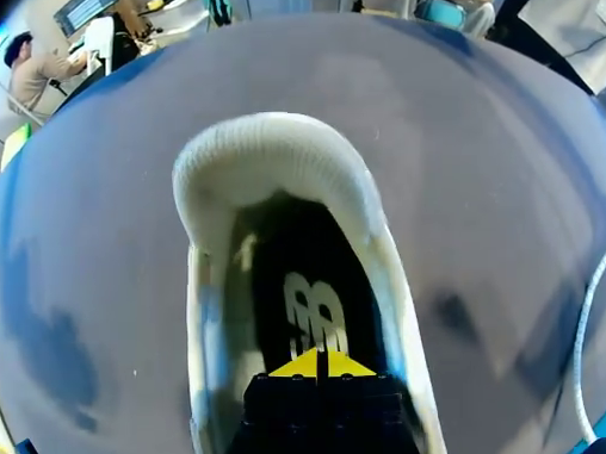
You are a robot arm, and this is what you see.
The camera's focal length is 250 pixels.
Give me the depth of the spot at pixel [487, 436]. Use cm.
~10.8 centimeters

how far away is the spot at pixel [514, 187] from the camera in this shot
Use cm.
~16.7 centimeters

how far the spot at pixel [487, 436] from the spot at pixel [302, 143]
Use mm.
~244 millimeters

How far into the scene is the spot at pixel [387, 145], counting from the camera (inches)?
~7.1 inches

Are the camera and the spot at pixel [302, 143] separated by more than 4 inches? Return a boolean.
false

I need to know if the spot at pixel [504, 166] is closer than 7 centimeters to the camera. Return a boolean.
false

